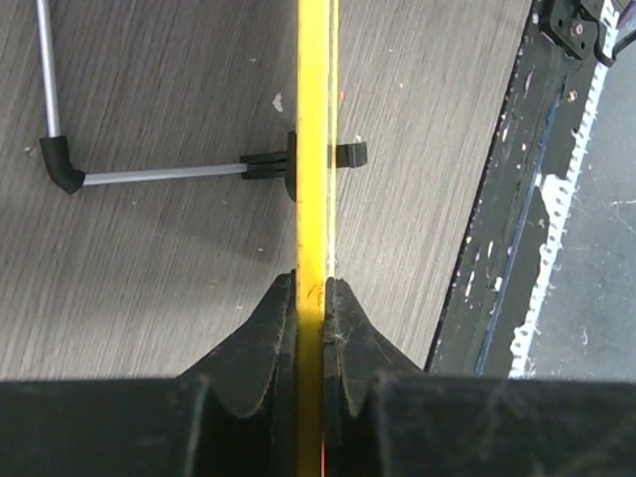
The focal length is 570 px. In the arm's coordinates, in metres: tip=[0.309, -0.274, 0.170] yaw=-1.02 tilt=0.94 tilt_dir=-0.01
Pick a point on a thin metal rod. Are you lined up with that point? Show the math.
Thin metal rod: pixel (46, 67)
Where the gripper would land if lowered straight down: (124, 226)
Gap right in the picture ≈ -0.033 m
Gap up in the picture ≈ 0.072 m
Picture right, in the arm's axes = (cos(yaw), sin(yaw)) = (cos(-1.02), sin(-1.02)) = (0.523, -0.852)
Picture up, in the arm's axes = (-sin(yaw), cos(yaw)) = (0.852, 0.523)
Move = gap right * picture right + gap up * picture up = -0.033 * (0.523, -0.852) + 0.072 * (0.852, 0.523) = (0.044, 0.066) m
Target = tip + move = (0.309, -0.274) + (0.044, 0.066) = (0.353, -0.208) m
Distance to move = sqrt(0.044^2 + 0.066^2) = 0.079 m
Lined up (within 0.02 m)? 0.079 >= 0.02, so no
